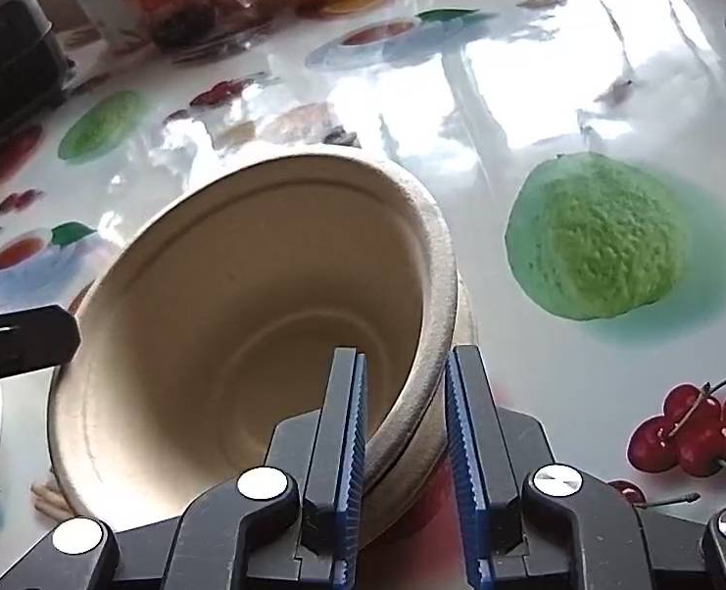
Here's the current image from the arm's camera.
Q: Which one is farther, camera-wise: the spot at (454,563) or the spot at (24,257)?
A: spot at (24,257)
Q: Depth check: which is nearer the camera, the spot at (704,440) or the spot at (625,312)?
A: spot at (704,440)
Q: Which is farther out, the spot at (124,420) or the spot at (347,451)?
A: spot at (124,420)
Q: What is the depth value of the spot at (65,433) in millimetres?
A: 158
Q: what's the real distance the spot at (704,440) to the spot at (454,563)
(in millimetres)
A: 83
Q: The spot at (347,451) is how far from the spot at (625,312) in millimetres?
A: 142
